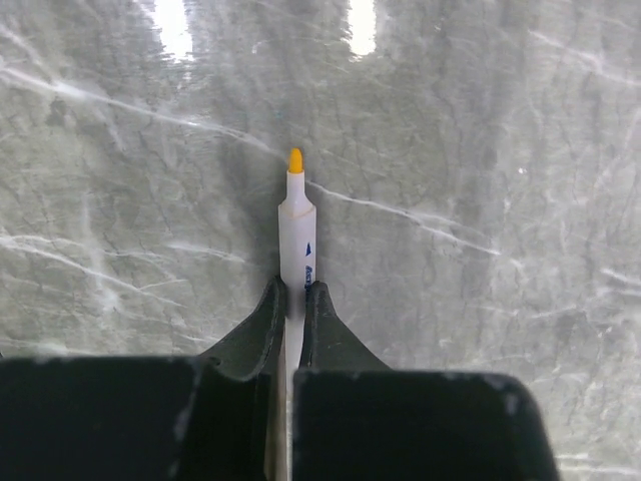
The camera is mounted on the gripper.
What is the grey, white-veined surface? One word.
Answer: Marble
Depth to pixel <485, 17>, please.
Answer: 11.0 centimetres
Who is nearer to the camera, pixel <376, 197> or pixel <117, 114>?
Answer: pixel <117, 114>
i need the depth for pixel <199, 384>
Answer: 3.8 centimetres
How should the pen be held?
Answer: Grip it gently but firmly around the barrel, keeping the tip clear of the surface.
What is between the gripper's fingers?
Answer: A white pen with an orange tip
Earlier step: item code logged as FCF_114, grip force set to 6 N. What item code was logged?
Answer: FCF_114
